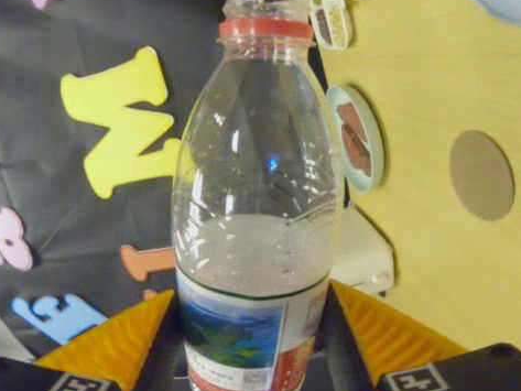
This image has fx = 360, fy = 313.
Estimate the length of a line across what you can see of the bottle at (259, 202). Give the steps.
Real size ~ 5.3 cm
Edges: (172, 193), (336, 211)
Size in pixels = sqrt((336 - 172)**2 + (211 - 193)**2) = 165 px
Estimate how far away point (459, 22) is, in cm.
29.8
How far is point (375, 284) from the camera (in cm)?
58.7
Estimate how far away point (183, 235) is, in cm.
11.5
